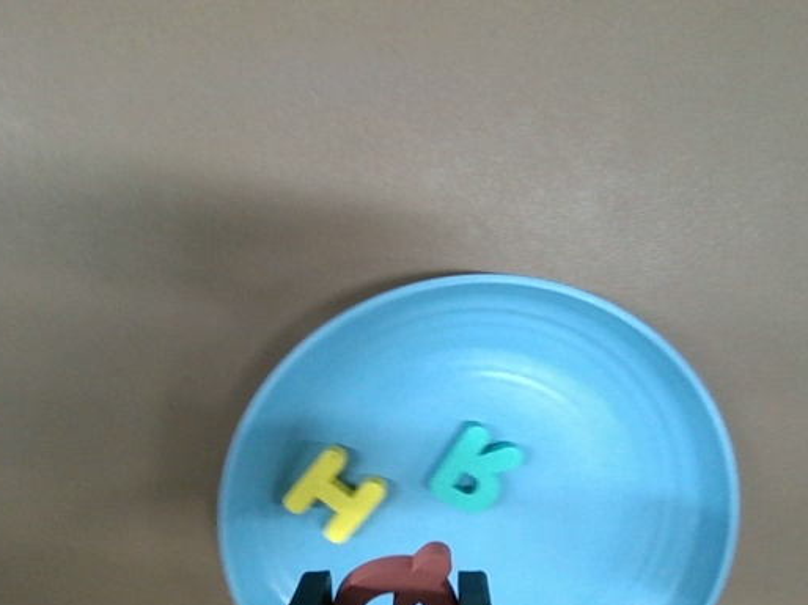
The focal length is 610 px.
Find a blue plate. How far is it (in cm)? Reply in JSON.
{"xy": [604, 472], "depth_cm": 24.8}
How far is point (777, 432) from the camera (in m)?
0.25
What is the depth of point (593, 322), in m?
0.22
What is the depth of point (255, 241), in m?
0.23
